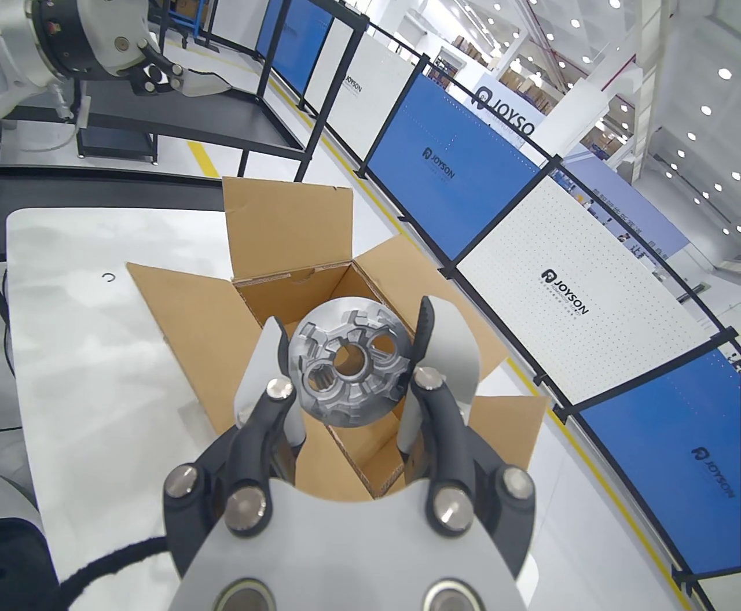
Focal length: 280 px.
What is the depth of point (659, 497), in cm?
165.3
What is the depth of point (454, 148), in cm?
220.3
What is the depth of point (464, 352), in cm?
9.6
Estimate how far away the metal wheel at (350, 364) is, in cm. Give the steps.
Real span ≈ 5.4 cm
Endpoints: (350, 296), (350, 427)
Apparent span = 427 - 296 = 131 px
Depth = focal length × real span / apparent span = 280 × 5.4 / 131 = 11.5 cm
